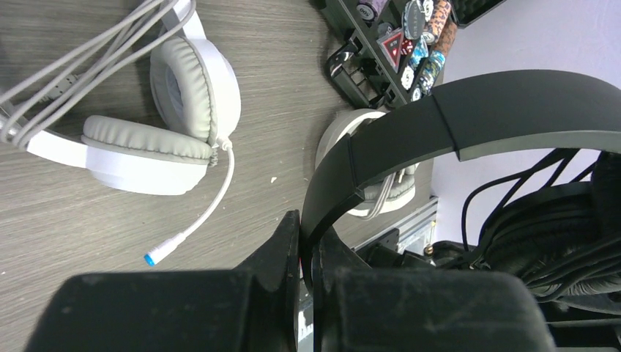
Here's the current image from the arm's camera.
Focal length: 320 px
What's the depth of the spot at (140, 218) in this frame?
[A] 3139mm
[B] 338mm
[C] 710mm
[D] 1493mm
B
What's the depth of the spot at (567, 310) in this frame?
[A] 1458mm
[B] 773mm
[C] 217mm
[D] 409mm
C
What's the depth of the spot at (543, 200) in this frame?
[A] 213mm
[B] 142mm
B
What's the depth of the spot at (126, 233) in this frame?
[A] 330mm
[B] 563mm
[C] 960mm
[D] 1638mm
A
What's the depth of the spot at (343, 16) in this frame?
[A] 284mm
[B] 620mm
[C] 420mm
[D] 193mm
C
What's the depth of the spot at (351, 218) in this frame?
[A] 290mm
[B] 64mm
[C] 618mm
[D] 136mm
C
